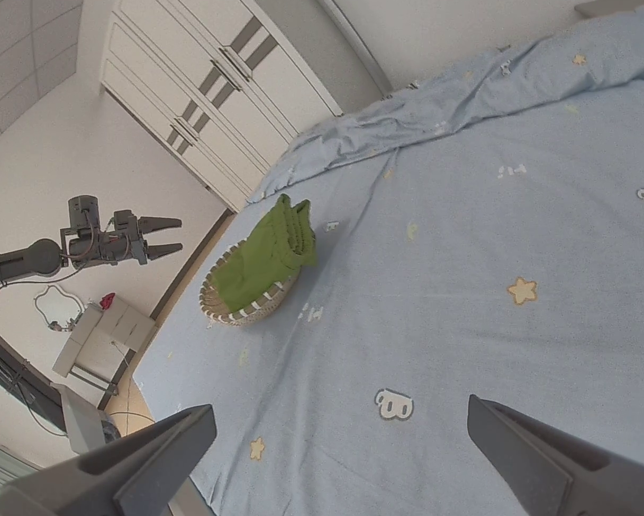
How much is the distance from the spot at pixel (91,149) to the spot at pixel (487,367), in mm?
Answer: About 3875 mm, straight-line.
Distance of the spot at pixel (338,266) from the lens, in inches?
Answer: Looks like 20.7 in.
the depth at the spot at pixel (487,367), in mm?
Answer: About 244 mm from the camera.
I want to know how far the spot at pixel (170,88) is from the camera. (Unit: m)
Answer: Estimated at 1.591 m.
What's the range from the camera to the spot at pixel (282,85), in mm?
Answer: About 1307 mm.
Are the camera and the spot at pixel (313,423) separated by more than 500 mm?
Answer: No
